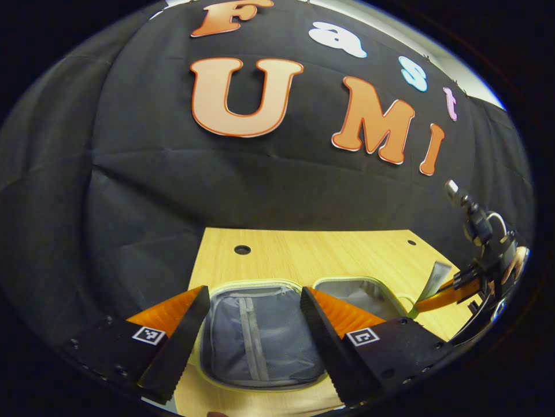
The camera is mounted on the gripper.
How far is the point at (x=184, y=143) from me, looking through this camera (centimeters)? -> Approx. 47.7 centimeters
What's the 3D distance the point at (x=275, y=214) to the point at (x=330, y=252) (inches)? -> Approx. 11.0 inches
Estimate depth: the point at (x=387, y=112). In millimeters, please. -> Approx. 499 millimeters
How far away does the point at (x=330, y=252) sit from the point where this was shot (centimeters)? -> Approx. 68.6 centimeters
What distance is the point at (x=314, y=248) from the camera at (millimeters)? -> Approx. 706 millimeters
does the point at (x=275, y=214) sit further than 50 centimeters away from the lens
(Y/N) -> Y
